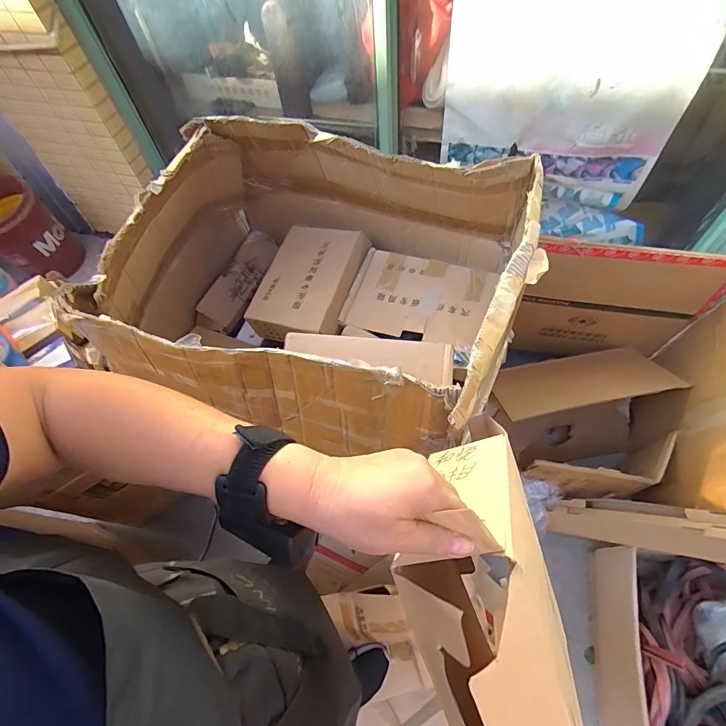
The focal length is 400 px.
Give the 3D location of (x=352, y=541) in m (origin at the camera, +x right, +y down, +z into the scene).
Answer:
(-0.006, 0.112, 0.253)

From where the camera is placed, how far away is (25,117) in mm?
1470

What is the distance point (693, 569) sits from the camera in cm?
92.6

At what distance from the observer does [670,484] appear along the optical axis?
98.0 centimetres

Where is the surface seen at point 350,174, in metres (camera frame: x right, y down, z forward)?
(-0.026, -0.399, 0.854)

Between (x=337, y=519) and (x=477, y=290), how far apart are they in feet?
2.439

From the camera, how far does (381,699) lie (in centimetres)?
98.7

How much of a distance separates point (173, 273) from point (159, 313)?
0.367ft

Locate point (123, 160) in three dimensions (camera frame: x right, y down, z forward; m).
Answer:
(-0.886, -0.750, 1.495)

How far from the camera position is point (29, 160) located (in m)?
1.566

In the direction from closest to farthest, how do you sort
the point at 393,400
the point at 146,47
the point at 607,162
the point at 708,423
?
the point at 393,400 < the point at 708,423 < the point at 607,162 < the point at 146,47

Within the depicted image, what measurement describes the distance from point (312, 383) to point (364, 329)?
359 mm

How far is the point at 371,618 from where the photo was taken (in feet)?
3.069

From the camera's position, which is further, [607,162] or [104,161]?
[104,161]

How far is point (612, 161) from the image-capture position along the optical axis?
42.37 inches

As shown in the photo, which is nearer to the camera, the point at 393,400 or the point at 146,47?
the point at 393,400

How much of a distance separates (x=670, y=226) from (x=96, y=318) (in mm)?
1624

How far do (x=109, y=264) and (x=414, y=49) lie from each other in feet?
2.859

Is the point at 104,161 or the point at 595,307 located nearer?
the point at 595,307

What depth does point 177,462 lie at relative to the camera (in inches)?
10.36

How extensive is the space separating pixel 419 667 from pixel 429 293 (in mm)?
914

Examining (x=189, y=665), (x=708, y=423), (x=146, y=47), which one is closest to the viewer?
(x=189, y=665)

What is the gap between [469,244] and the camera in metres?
0.923
